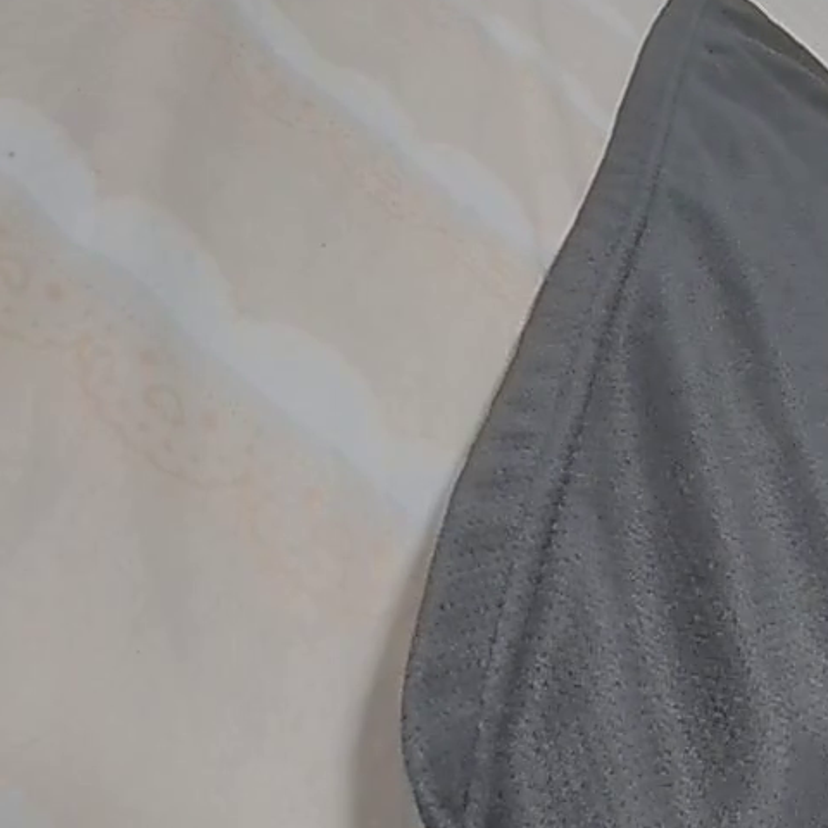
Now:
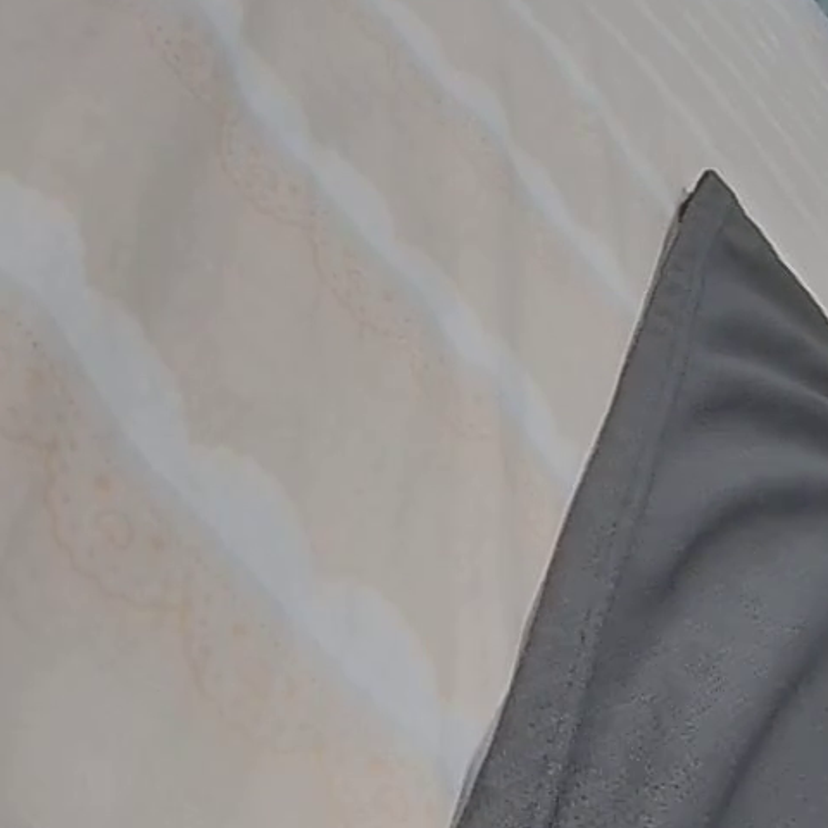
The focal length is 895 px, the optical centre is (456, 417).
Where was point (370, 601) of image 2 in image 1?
[454, 150]
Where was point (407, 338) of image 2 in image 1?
[454, 26]
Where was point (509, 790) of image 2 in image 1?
[585, 269]
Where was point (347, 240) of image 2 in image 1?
out of view
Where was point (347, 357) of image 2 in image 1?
[410, 28]
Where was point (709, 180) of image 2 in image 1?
out of view
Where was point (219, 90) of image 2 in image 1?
out of view
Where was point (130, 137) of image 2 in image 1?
out of view
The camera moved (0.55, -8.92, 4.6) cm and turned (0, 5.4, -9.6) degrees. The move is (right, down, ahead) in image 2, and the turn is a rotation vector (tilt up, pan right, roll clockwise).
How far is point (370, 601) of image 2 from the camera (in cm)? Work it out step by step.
In image 1: (454, 150)
Lens distortion: small
Without the rotation = (454, 150) rotated by (0, -5.4, 9.6) degrees = (415, 146)
Disparity in y = 146 - 601 = -455 px
Pixels from centre = 146 - 417 = -271 px
Depth = (focal length · move down - pixels from centre · move ahead) / disparity = (895 · (-8.92) - (-271) · 4.6) / (-455) = (-7983.4 - (-1246.6)) / (-455) = -6736.8 / (-455) = 14.8 cm
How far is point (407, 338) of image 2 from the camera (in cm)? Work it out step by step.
In image 1: (454, 26)
Lens distortion: too large to triangulate
Estimated depth ≈ 18.3 cm
